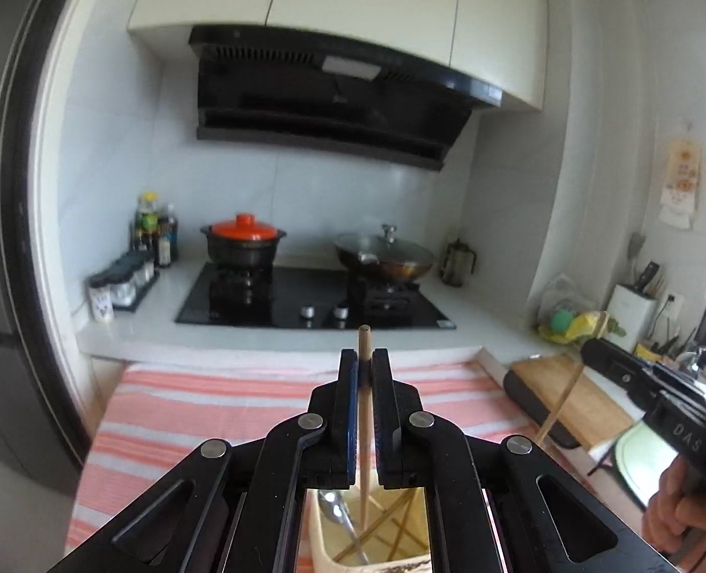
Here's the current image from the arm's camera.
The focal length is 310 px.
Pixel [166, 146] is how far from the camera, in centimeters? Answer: 89.8cm
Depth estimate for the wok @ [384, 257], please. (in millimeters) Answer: 847mm
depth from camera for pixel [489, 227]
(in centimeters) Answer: 111.2cm
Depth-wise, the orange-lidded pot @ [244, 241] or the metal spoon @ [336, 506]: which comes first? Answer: the metal spoon
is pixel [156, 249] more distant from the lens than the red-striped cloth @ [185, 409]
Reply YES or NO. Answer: YES
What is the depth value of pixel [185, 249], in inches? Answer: 41.5in
